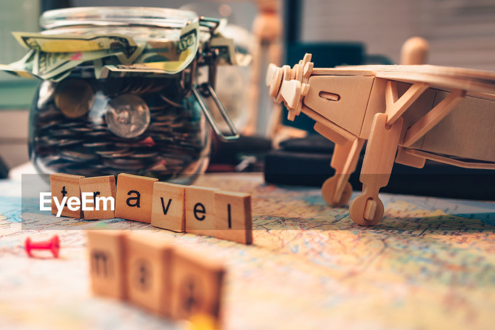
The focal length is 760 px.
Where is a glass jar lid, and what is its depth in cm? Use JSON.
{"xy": [117, 17], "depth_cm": 40.4}
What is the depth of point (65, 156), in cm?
39.6
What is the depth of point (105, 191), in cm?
36.8
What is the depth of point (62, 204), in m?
0.377
